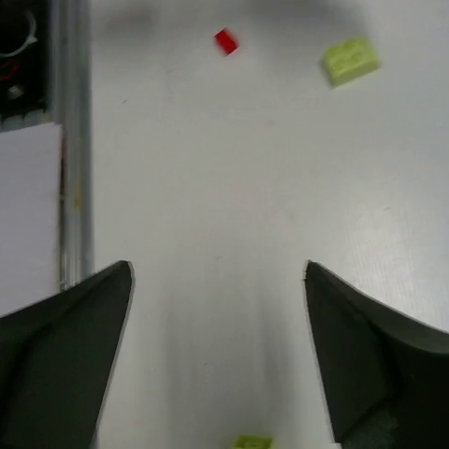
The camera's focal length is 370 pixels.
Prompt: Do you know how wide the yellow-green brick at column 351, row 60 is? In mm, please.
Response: 34

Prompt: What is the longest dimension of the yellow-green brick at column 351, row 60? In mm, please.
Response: 48

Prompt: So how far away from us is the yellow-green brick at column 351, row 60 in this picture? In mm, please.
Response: 341

